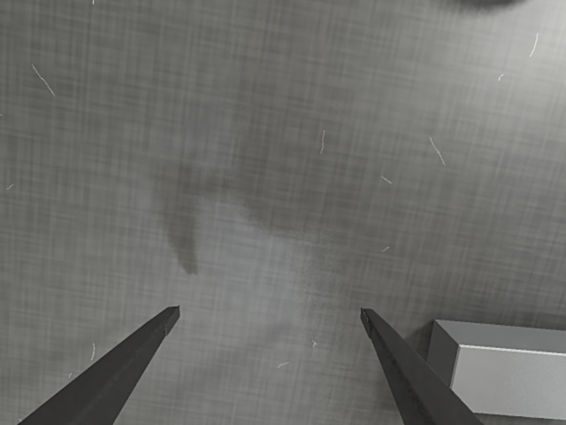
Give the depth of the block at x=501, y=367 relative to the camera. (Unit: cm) 17.4 cm
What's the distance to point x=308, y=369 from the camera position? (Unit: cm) 20.6 cm
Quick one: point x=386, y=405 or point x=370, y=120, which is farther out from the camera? point x=386, y=405
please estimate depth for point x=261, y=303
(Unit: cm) 19.8 cm
